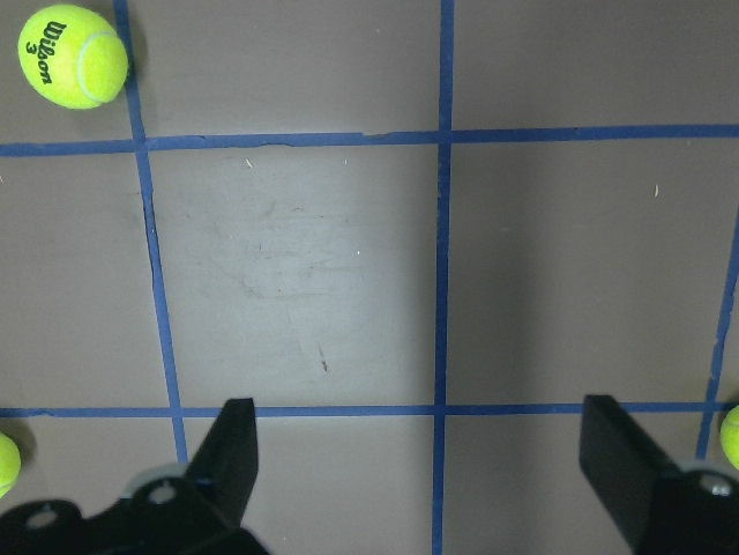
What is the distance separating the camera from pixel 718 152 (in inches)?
16.52

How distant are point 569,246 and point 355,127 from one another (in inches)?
7.83

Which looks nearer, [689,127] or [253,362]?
[689,127]

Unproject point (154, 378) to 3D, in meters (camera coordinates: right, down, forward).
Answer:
(-0.202, 0.093, 0.485)

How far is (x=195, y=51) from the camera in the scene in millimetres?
405

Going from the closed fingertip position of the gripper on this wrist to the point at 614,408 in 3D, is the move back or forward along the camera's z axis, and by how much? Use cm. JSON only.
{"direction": "back", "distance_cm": 2.8}

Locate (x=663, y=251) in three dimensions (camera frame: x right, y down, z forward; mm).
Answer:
(234, -20, 443)

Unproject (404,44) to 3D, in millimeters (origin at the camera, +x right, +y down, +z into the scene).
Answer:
(19, -171, 401)

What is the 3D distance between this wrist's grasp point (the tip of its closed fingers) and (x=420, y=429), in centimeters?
35.3

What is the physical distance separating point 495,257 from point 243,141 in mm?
223

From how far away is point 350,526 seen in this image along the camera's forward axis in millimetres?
528

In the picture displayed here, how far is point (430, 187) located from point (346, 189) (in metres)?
0.07

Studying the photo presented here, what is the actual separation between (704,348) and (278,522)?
1.392 ft

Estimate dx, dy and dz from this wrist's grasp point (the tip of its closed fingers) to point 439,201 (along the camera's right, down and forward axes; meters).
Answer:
(0.037, -0.098, 0.276)

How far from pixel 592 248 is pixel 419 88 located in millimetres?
190

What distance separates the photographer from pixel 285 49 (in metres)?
0.40

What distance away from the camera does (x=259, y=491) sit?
0.52m

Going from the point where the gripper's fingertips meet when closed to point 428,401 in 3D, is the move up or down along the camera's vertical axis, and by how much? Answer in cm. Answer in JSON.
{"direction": "down", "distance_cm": 7.5}

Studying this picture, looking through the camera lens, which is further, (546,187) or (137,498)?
(546,187)

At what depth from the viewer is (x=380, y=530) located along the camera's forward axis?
0.53 meters

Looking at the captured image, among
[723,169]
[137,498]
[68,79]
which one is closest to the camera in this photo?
[137,498]

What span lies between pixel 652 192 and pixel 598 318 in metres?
0.11

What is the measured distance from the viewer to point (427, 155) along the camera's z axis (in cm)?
42.4

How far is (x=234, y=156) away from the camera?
0.43 meters

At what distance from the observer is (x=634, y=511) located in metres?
0.11

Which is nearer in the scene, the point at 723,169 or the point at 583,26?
the point at 583,26

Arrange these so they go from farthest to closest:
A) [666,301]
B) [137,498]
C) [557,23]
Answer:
[666,301], [557,23], [137,498]
